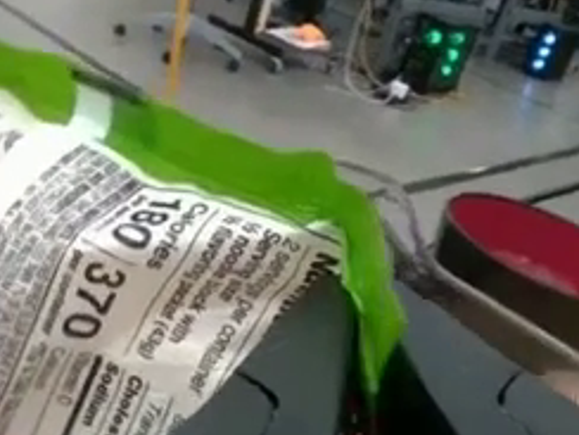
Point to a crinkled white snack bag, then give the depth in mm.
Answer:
(70, 300), 107 mm

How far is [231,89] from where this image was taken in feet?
11.737

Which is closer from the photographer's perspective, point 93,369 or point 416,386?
point 416,386

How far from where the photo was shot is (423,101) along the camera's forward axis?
4405mm

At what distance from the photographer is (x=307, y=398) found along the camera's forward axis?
70 mm

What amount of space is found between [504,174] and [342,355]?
3643mm

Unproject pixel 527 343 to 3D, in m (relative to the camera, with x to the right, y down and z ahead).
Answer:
(0.115, 0.060, 0.378)

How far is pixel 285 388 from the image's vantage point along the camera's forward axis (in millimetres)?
72

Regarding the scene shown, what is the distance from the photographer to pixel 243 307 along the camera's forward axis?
0.346 feet

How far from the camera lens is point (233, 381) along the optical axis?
7.4cm

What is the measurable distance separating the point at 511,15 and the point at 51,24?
318.3 cm

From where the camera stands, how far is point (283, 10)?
13.802 ft

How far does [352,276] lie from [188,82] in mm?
3491

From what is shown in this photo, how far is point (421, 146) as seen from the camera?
3.610m

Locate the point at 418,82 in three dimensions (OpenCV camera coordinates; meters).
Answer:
(0.748, -0.789, 4.438)

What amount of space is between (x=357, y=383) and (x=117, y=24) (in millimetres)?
3914

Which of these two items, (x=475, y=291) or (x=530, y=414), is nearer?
(x=530, y=414)

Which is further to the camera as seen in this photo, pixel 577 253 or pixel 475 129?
pixel 475 129
